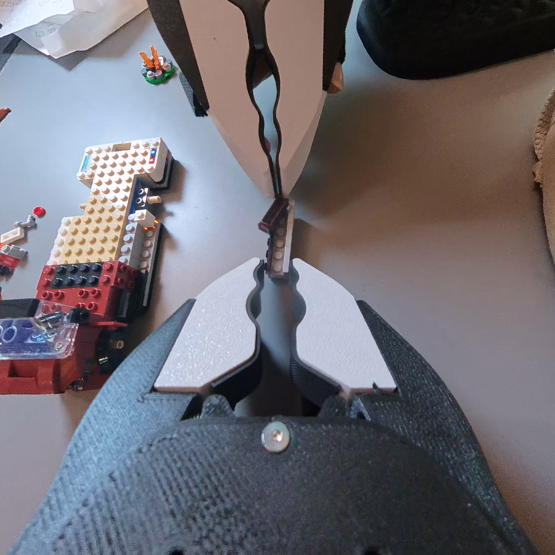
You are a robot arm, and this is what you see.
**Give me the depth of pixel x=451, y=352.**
About 12 cm

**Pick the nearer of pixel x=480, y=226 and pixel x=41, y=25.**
Pixel x=480, y=226

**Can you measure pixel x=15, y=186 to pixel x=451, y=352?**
About 37 cm

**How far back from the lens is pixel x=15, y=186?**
About 21 cm

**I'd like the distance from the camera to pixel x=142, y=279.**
About 16 cm

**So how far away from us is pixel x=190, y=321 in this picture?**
About 8 cm

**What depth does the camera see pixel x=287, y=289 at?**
About 15 cm

